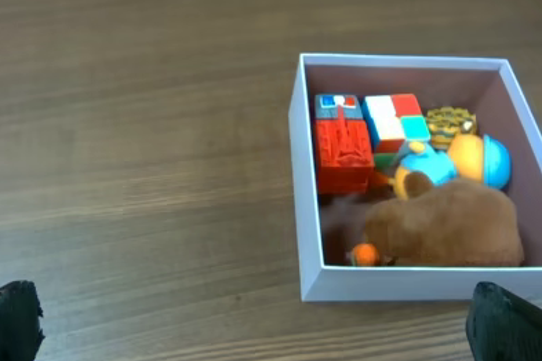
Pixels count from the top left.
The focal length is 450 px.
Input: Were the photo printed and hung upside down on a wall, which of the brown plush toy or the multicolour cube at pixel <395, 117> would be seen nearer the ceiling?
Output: the brown plush toy
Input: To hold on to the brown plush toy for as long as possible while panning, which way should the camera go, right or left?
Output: right
